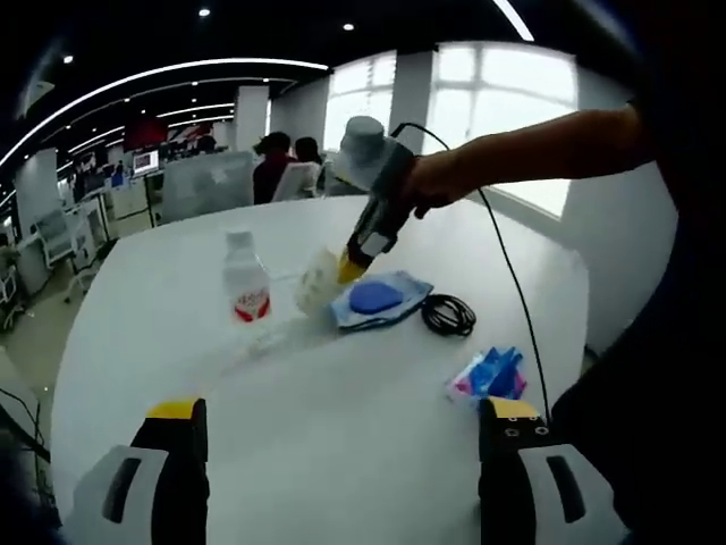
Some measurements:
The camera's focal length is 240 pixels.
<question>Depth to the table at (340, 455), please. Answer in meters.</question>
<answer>0.21 meters from the camera.</answer>
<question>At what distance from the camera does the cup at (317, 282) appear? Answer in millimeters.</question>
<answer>I'd estimate 337 millimeters.</answer>
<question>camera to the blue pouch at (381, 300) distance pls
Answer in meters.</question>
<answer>It's roughly 0.43 meters from the lens.</answer>
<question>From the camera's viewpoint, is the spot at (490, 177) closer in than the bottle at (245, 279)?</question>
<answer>yes</answer>
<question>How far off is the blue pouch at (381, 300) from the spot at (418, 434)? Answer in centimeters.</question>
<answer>25 centimeters or so.</answer>
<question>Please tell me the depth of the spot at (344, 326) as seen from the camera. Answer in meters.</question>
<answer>It's 0.38 meters away.</answer>
